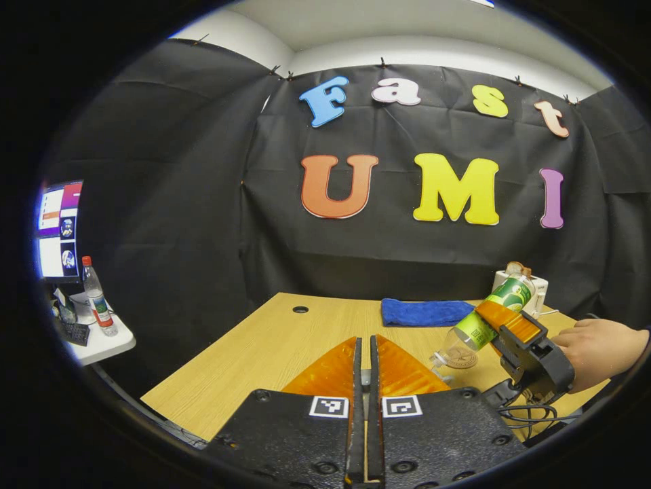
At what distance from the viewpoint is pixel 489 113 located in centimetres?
60.2

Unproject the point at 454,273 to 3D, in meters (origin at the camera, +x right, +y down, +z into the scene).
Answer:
(0.466, 0.119, 0.680)

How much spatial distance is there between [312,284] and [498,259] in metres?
0.743

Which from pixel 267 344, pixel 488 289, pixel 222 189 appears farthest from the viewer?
pixel 222 189

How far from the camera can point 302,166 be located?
884 millimetres

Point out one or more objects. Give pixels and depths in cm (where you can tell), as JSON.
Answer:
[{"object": "monitor", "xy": [59, 231]}, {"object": "white box", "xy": [540, 288], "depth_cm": 38.8}, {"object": "tilted bottle", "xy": [475, 333]}, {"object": "side table", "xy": [100, 342]}, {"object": "blue cloth", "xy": [425, 313], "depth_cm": 60.1}]

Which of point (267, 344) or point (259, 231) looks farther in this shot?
point (259, 231)

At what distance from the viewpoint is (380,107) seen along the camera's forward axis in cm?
78.8

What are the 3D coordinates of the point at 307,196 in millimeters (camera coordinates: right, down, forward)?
(-77, -219, 860)

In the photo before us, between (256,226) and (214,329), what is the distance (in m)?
0.537

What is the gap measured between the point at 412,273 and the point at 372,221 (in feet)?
0.867

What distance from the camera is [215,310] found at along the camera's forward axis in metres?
0.782

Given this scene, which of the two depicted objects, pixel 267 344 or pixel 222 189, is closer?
pixel 267 344

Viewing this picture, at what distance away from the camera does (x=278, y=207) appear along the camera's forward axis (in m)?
0.876

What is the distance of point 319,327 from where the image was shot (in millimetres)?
569

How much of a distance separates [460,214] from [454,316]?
0.417 metres

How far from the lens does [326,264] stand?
827mm

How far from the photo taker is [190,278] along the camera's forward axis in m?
0.701
